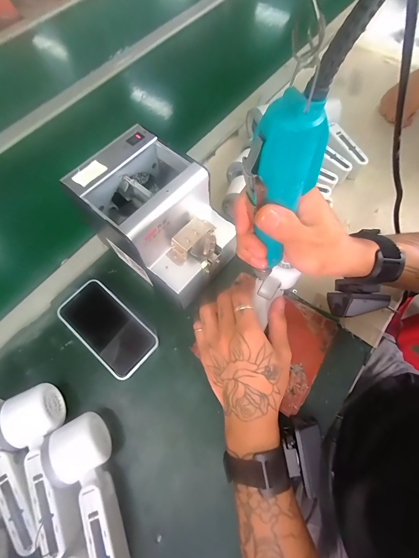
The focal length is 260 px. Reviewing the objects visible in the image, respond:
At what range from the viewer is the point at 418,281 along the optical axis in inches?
11.35

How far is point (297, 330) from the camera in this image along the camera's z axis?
0.336m

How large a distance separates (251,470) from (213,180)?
426 millimetres

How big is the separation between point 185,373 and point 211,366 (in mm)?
82

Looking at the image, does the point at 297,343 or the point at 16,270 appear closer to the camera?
the point at 297,343

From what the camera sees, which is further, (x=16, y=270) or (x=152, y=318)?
(x=16, y=270)

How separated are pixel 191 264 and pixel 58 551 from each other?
322 millimetres

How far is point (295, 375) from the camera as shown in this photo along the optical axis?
0.314 m

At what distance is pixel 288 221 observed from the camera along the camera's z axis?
0.648ft

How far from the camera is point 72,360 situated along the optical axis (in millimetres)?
362

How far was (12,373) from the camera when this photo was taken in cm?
35.5

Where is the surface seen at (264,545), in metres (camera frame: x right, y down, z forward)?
(0.049, 0.233, 0.230)

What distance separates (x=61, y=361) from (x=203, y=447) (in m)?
0.223

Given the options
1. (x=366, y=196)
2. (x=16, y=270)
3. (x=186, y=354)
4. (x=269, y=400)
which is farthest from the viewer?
(x=16, y=270)

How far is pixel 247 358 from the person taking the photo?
10.52 inches

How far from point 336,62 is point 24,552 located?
0.459 m

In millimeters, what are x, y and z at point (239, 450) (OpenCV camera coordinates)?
(30, 171, 261)

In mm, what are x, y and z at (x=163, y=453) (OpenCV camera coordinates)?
(-57, 217, 327)

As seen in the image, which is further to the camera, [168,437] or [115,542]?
[168,437]

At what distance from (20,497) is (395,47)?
1048 mm

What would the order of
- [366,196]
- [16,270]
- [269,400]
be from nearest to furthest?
[269,400], [366,196], [16,270]

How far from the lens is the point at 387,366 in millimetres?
477

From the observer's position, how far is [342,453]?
1.333 feet
